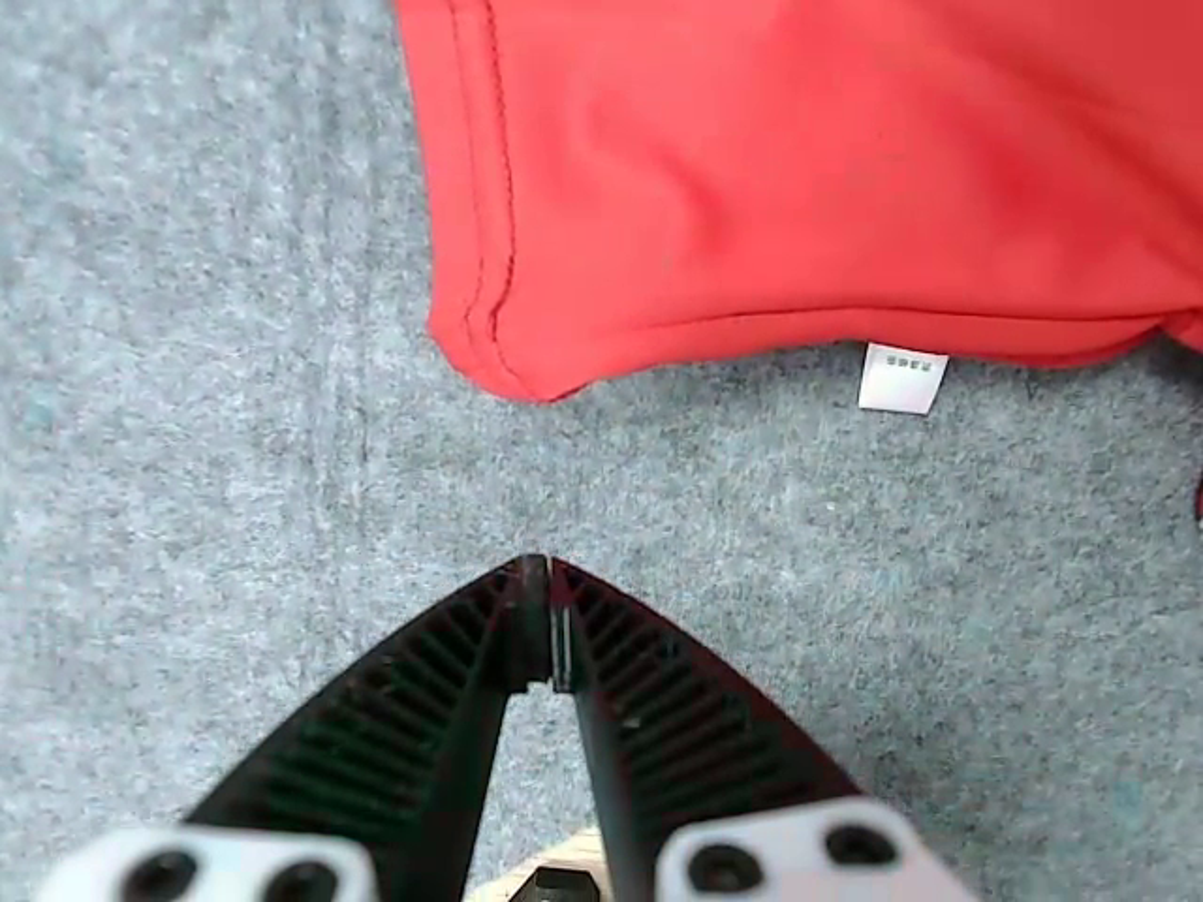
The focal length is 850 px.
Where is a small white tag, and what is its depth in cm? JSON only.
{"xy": [903, 376], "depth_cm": 18.1}
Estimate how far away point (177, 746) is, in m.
0.211
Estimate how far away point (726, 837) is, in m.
0.075
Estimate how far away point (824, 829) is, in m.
0.076
